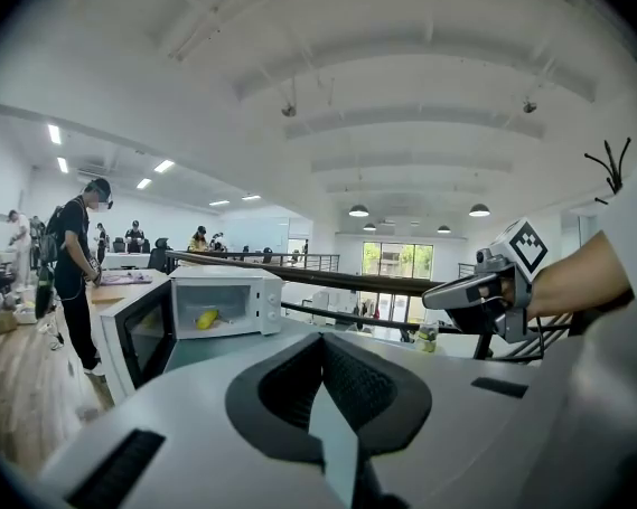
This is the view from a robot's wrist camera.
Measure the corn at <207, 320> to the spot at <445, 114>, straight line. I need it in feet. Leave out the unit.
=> 13.9
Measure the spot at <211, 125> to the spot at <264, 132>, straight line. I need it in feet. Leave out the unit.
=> 4.2
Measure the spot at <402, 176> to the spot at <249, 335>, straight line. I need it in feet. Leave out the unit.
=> 17.4
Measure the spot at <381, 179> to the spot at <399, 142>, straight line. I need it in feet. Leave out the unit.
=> 5.0
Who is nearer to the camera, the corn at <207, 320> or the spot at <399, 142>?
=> corn at <207, 320>
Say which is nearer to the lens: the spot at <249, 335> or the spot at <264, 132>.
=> spot at <249, 335>
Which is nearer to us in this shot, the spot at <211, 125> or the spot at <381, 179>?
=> spot at <211, 125>
